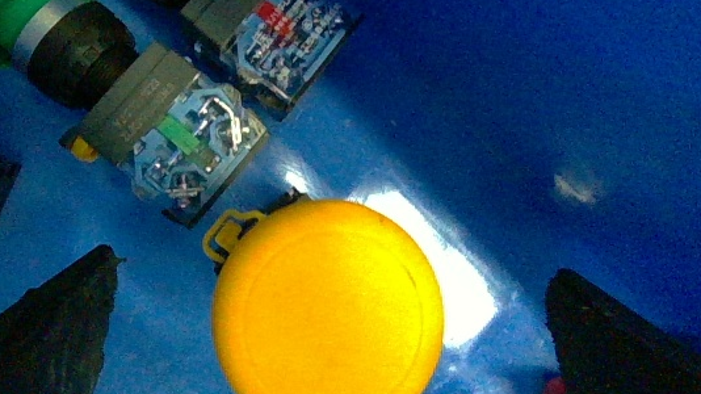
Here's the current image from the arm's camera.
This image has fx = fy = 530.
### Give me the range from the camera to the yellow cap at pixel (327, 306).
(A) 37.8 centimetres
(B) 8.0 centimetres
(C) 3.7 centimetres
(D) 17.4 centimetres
(B) 8.0 centimetres

